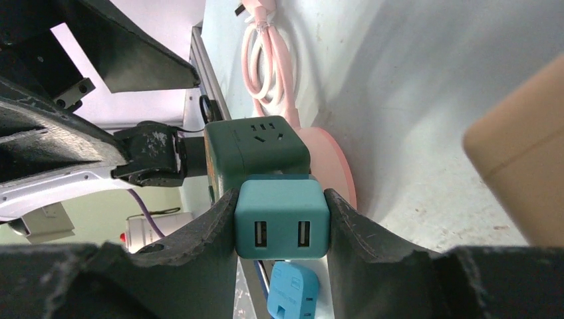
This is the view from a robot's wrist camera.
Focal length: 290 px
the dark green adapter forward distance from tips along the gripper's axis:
0.027 m
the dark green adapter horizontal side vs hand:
Left
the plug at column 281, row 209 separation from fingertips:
0.039 m
